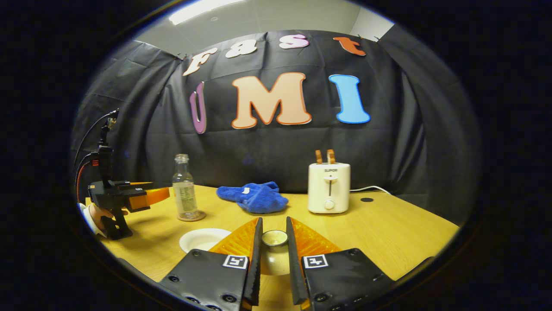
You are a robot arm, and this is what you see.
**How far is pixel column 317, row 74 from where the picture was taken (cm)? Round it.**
58 centimeters.

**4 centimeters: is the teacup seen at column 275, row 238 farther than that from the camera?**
Yep.

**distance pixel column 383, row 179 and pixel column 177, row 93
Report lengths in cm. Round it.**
130 centimeters.

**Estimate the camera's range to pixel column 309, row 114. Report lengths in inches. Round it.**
24 inches.

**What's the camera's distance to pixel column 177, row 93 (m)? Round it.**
0.63 meters.

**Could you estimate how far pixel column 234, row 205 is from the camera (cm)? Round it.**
49 centimeters.

